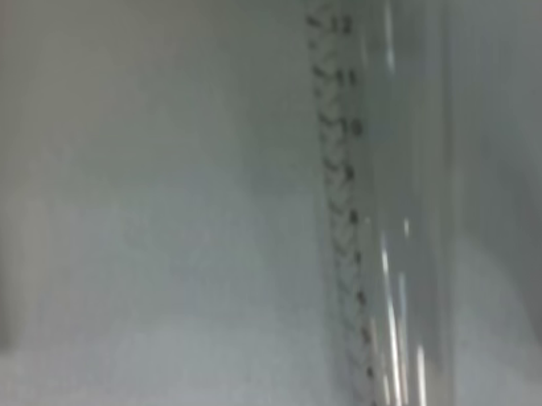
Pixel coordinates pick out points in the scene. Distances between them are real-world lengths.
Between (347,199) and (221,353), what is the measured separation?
0.034m

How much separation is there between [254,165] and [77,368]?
4.7cm

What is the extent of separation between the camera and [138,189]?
0.121m

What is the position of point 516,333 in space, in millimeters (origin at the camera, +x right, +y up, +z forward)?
(40, -21, 131)

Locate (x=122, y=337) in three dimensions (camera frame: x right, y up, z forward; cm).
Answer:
(-2.4, -2.2, 13.1)

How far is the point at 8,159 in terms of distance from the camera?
0.119m

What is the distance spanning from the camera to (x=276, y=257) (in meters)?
0.125

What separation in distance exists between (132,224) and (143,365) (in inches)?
1.02

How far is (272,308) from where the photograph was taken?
0.424 feet

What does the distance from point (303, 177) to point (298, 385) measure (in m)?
0.038

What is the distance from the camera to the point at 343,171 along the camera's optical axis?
12.0 cm

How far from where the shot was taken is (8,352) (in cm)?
13.2

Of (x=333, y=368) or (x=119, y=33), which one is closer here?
(x=119, y=33)

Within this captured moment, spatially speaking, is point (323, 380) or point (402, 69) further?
point (323, 380)

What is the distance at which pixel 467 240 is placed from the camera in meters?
0.125

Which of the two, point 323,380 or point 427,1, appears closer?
point 427,1

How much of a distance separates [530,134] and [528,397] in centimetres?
4.7

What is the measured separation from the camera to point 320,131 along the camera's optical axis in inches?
4.61

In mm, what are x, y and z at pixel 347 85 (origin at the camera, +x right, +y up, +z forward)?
(11, 17, 114)

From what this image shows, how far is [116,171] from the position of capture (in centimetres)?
12.0
